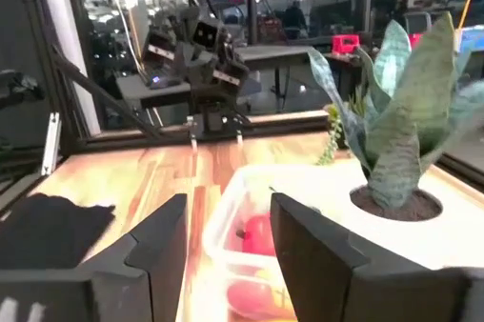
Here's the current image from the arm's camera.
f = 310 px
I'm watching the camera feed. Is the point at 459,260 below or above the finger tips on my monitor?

below

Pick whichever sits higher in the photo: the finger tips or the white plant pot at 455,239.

the finger tips

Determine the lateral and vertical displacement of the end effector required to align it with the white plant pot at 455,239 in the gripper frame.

right 274 mm; down 158 mm

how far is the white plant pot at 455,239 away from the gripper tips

371 mm

